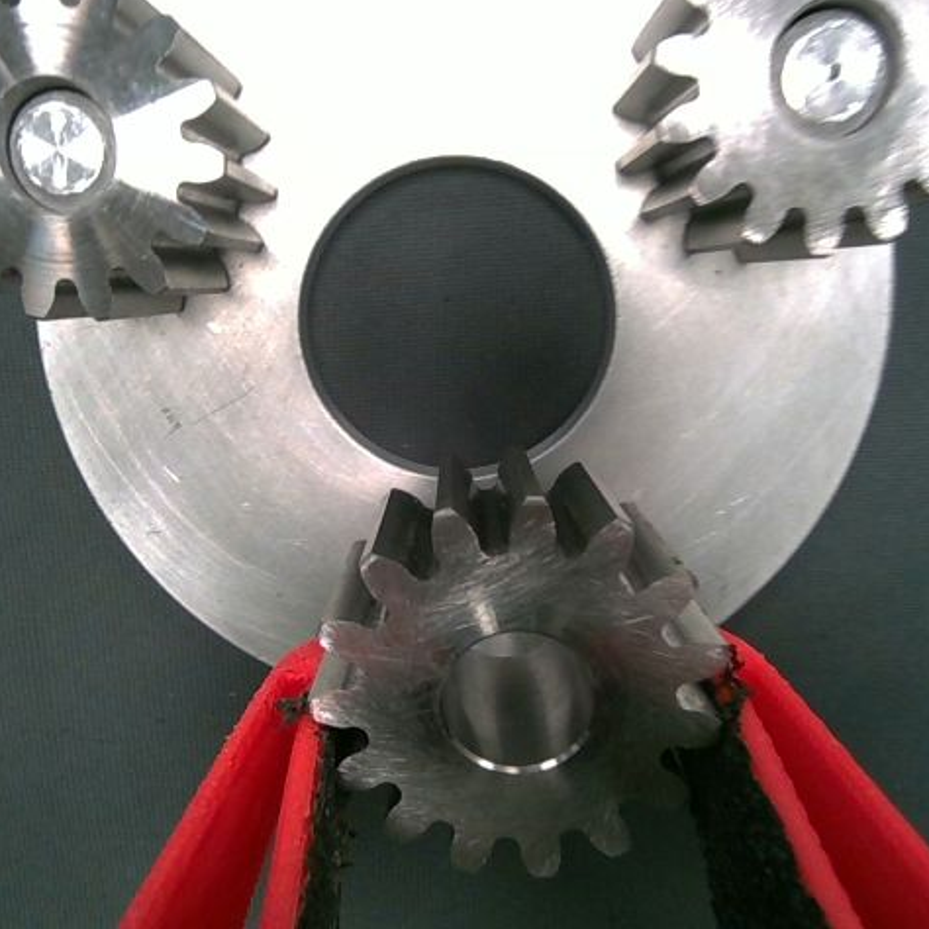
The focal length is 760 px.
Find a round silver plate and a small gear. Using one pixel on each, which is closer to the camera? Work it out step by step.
Round silver plate: at (728, 414), depth: about 12.4 cm
Small gear: at (487, 610), depth: about 7.2 cm
Compare the depths: 7.2 < 12.4
Closer: small gear
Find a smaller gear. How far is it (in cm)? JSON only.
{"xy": [796, 110], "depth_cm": 8.8}
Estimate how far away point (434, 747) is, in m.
0.07
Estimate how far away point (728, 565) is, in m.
0.13
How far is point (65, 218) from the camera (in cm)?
9.3
